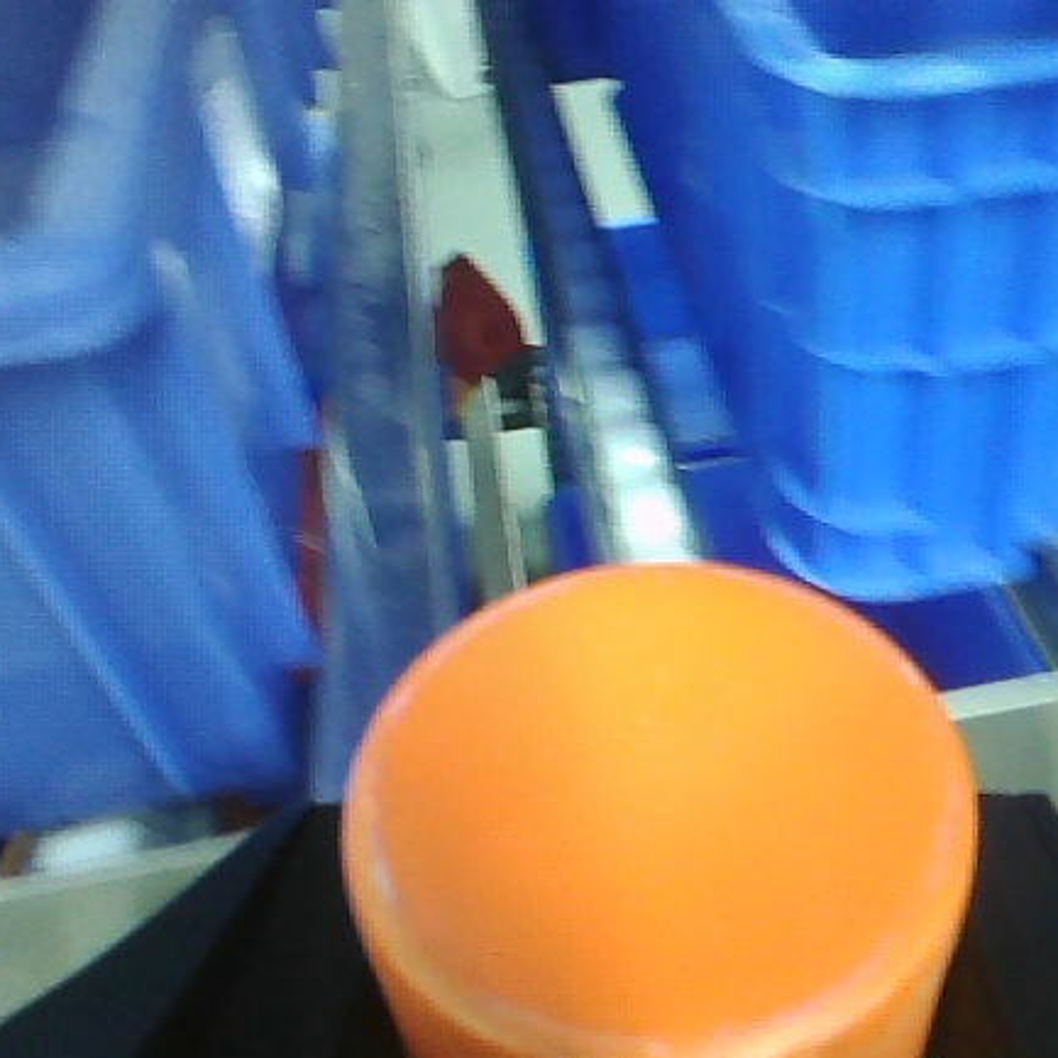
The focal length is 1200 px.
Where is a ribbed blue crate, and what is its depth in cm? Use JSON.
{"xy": [101, 409], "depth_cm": 24.8}
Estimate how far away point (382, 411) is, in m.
0.445
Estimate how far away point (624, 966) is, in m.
0.079
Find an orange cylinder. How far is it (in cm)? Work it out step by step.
Pixel: (660, 817)
Endpoints: (348, 868), (971, 868)
Apparent span = 971 − 348 = 623 px
True span ≈ 4.4 cm
Depth = focal length × true span / apparent span = 1200 × 4.4 / 623 = 8.5 cm
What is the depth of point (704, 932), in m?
0.080
